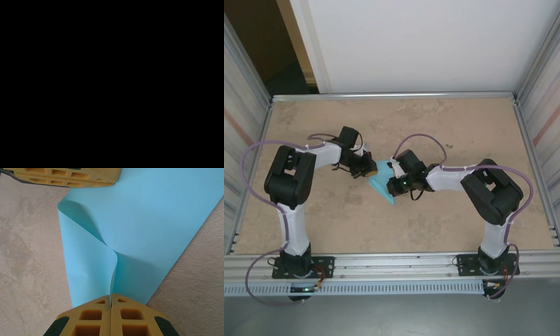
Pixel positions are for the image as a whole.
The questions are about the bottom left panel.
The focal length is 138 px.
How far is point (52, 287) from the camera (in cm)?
12.7
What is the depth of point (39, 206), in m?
0.140
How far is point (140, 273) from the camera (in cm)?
9.0
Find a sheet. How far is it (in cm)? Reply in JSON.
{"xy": [150, 220], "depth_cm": 8.8}
